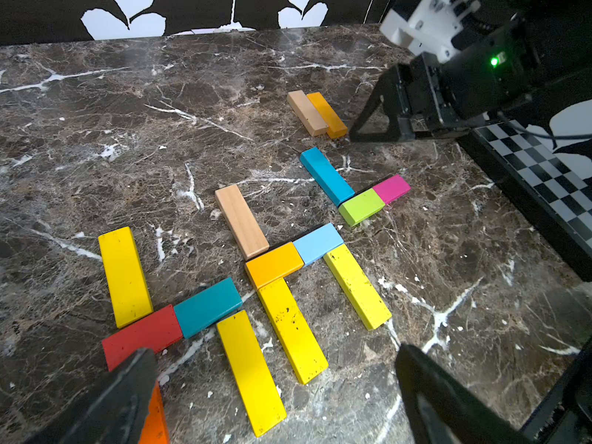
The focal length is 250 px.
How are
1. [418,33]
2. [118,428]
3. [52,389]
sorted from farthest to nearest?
[418,33] → [52,389] → [118,428]

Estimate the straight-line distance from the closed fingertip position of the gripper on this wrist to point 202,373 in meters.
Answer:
0.167

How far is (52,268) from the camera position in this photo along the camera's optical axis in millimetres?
222

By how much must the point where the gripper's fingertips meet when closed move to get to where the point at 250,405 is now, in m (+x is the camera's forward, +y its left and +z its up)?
(0.114, 0.030, -0.096)

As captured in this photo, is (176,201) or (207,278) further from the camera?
(176,201)

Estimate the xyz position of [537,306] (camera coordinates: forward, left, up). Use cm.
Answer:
(36.4, -31.5, -10.4)

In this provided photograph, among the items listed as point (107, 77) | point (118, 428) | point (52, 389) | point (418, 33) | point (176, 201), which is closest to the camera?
point (118, 428)

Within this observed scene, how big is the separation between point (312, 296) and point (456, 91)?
0.228 meters

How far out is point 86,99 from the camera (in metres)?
0.322

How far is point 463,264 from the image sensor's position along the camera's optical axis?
0.366m

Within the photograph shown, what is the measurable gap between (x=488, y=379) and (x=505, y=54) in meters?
0.299

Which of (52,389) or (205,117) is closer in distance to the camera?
(52,389)

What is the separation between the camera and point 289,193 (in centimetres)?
34.2

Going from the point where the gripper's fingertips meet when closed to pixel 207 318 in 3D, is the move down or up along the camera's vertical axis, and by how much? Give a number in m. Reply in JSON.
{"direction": "down", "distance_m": 0.036}

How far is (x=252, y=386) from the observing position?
0.216 metres

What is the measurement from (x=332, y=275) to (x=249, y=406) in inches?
5.92

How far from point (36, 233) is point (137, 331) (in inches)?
5.97

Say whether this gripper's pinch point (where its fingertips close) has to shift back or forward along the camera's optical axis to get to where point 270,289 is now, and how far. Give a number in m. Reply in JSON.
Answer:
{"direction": "forward", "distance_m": 0.165}

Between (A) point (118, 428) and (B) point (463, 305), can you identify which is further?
(B) point (463, 305)

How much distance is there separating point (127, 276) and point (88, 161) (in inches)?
6.34

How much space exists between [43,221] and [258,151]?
263 millimetres

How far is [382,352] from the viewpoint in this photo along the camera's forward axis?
0.909 ft

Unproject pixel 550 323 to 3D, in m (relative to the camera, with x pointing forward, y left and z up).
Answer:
(0.357, -0.324, -0.122)

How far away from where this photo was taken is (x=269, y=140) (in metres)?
0.378

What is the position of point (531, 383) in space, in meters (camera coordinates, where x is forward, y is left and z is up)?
(0.310, -0.260, -0.168)

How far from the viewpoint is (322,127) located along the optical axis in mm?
401

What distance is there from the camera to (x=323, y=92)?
0.474 metres
